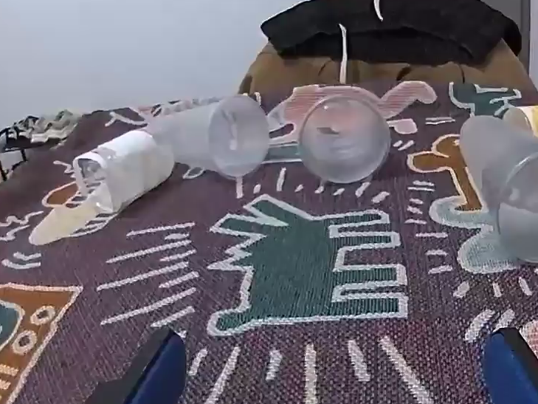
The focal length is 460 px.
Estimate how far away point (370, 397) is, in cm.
22.4
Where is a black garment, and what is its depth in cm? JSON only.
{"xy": [427, 27], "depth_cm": 77.4}
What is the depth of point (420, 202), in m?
0.400
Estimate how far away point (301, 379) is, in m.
0.237
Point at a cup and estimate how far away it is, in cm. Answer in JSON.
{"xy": [226, 137], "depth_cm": 45.1}
